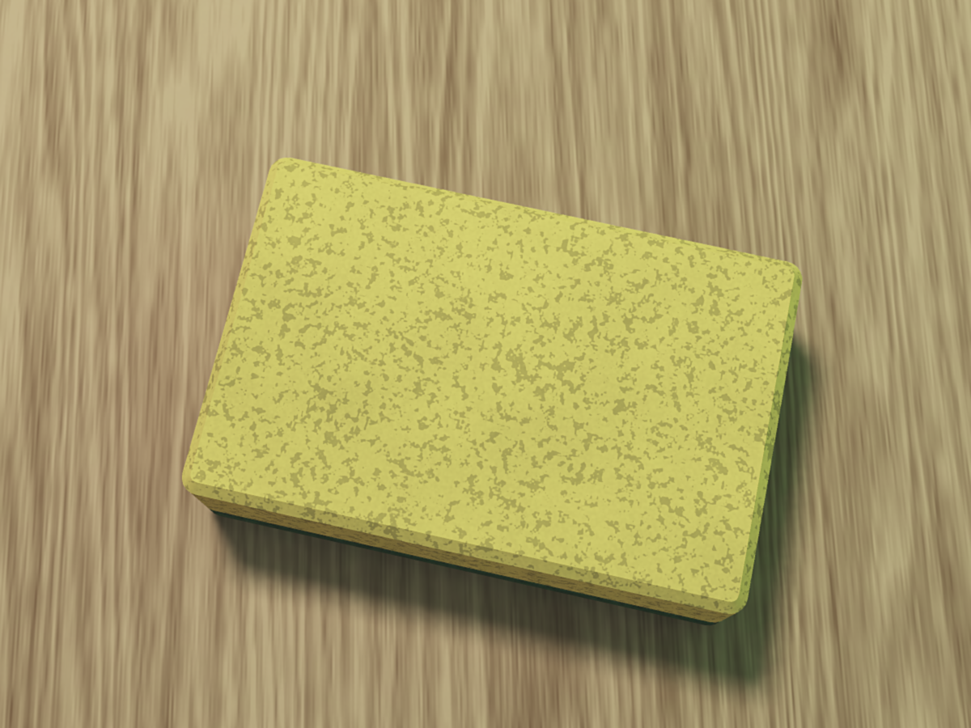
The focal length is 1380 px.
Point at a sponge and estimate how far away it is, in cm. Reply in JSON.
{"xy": [499, 391], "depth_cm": 26.2}
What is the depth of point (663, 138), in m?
0.306
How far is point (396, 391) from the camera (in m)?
0.262
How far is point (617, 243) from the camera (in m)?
0.270
